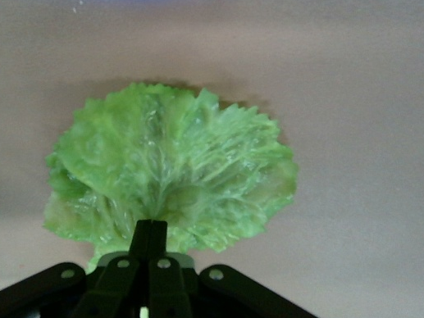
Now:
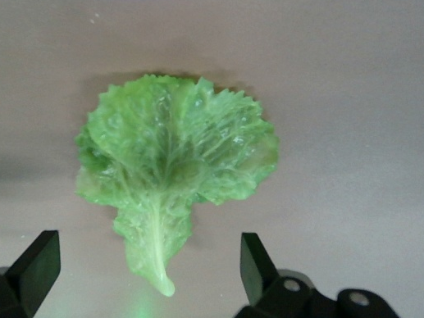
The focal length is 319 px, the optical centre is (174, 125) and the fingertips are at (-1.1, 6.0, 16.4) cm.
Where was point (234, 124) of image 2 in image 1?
[243, 145]
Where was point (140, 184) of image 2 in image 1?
[126, 215]
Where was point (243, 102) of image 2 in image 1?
[255, 121]
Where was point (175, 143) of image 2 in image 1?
[170, 166]
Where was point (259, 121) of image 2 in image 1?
[275, 144]
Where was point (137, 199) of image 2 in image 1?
[122, 234]
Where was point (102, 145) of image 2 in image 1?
[78, 175]
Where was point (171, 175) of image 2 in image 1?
[165, 204]
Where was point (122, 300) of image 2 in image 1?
out of view
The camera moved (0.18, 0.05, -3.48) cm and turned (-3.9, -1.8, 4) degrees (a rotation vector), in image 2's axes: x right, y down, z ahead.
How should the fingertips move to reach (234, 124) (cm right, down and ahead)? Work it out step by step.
In image 1: (243, 145)
Lens distortion: small
Without the rotation = (243, 145) rotated by (3.9, 1.8, -4) degrees = (254, 118)
Disparity in x = 254 - 234 = 20 px
Pixels from centre = 254 - 174 = 80 px
Depth = (focal length · move right - pixels from centre · move ahead) / disparity = (319 · 0.18 - 80 · (-3.48)) / 20 = (57.42 - (-278.4)) / 20 = 335.82 / 20 = 16.8 cm
Right of the camera = (x - centre x) · depth / focal length = (234 - 174) · 16.8 / 319 = 3.2 cm
Down from the camera = (y - centre y) · depth / focal length = (124 - 125) · 16.8 / 319 = -0.1 cm
Offset = (right, down, depth) - fingertips = (3.2, -0.1, 16.8) - (-1.1, 6.0, 16.4) = (4.3, -6.1, 0.4) cm
Between the fingers? no
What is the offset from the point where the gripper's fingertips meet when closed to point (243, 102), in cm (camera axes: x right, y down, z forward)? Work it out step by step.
In image 1: (255, 121)
Lens distortion: small
Without the rotation = (255, 121) rotated by (3.9, 1.8, -4) degrees = (265, 93)
Disparity in x = 265 - 243 = 22 px
Pixels from centre = 265 - 174 = 91 px
Depth = (focal length · move right - pixels from centre · move ahead) / disparity = (319 · 0.18 - 91 · (-3.48)) / 22 = (57.42 - (-316.68)) / 22 = 374.1 / 22 = 17.0 cm
Right of the camera = (x - centre x) · depth / focal length = (243 - 174) · 17.0 / 319 = 3.7 cm
Down from the camera = (y - centre y) · depth / focal length = (102 - 125) · 17.0 / 319 = -1.2 cm
Offset = (right, down, depth) - fingertips = (3.7, -1.2, 17.0) - (-1.1, 6.0, 16.4) = (4.8, -7.2, 0.6) cm
Between the fingers? no
